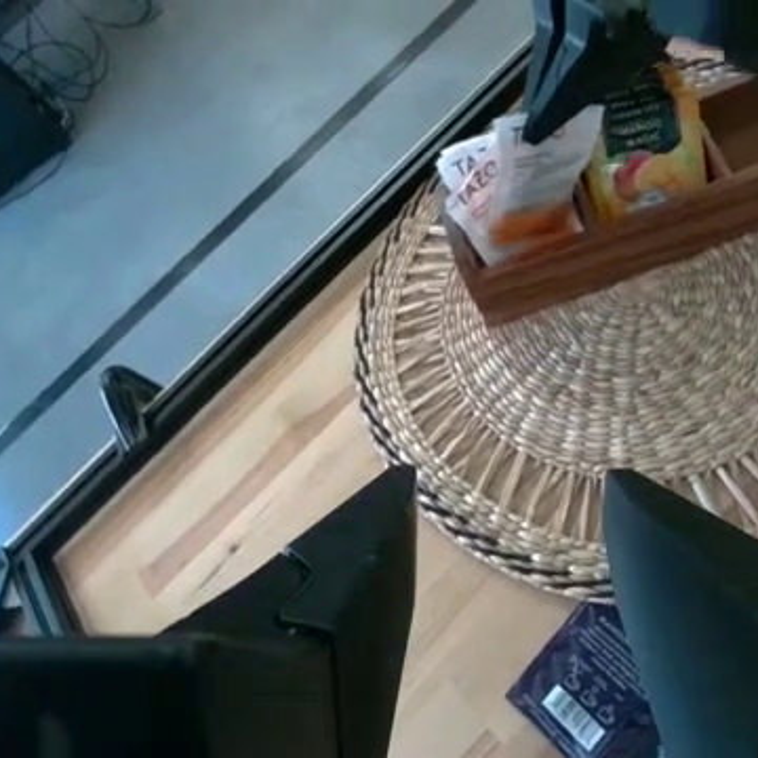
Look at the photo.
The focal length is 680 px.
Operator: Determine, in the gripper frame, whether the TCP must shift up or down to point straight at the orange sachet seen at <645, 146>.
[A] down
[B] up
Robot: [B]
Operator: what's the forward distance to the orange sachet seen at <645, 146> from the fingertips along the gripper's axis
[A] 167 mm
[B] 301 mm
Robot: [B]
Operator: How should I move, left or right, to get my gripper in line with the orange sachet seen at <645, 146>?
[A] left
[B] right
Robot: [B]
